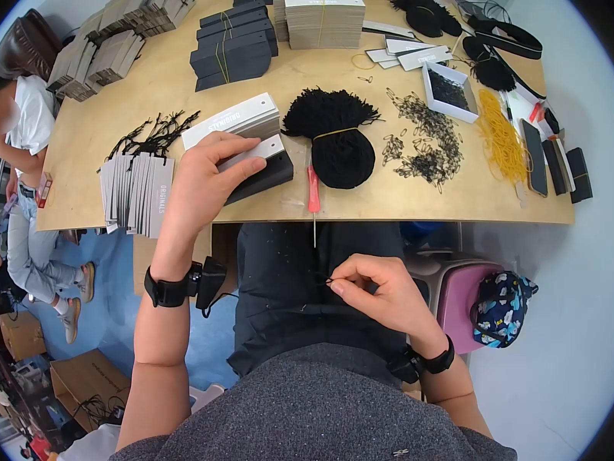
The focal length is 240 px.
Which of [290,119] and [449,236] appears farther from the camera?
[449,236]

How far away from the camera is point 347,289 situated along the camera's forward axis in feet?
0.80

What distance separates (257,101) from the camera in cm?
26.3

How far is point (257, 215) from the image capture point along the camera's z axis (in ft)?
1.03

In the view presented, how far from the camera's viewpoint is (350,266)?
0.809 ft

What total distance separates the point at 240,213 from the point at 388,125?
0.26m

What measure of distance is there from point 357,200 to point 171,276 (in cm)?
24.7

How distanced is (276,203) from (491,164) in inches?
14.76

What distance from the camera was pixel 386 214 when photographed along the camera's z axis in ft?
1.01

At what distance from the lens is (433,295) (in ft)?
1.97

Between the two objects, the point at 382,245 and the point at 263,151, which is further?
the point at 382,245

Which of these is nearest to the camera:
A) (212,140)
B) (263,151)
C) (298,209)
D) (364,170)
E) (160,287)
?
(160,287)

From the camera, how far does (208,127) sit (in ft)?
0.86

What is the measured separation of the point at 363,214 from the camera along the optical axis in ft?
1.02

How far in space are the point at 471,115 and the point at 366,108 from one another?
19.3 centimetres

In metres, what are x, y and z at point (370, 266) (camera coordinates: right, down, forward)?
(0.067, 0.038, 0.239)

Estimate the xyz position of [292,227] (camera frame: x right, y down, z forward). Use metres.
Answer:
(-0.032, -0.007, 0.528)

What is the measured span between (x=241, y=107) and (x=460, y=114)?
13.59 inches

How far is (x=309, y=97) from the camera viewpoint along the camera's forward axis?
0.987 ft

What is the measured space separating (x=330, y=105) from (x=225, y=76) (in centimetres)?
19.2

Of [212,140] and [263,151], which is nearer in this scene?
[212,140]

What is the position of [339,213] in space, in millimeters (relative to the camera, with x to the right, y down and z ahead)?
(43, -23, 311)

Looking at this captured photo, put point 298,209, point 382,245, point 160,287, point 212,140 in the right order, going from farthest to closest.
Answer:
point 382,245
point 298,209
point 212,140
point 160,287
